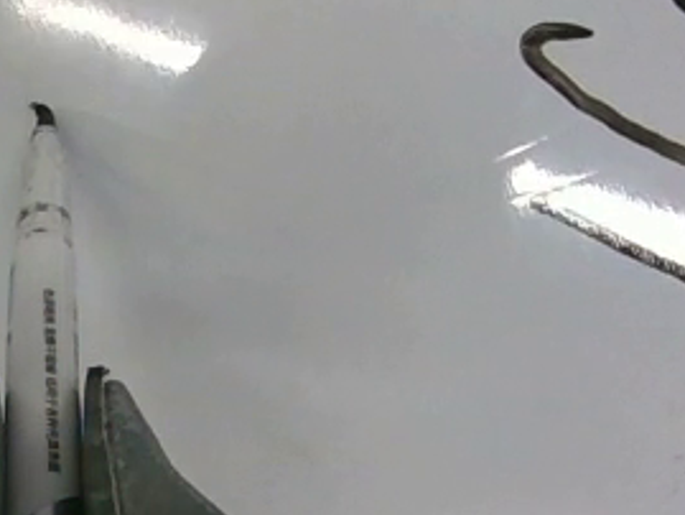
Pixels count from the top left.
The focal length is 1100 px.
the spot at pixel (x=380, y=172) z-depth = 186 mm
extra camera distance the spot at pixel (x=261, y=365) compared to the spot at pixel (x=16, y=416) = 73 mm
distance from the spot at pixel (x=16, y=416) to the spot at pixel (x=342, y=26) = 82 mm
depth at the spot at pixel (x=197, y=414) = 206 mm
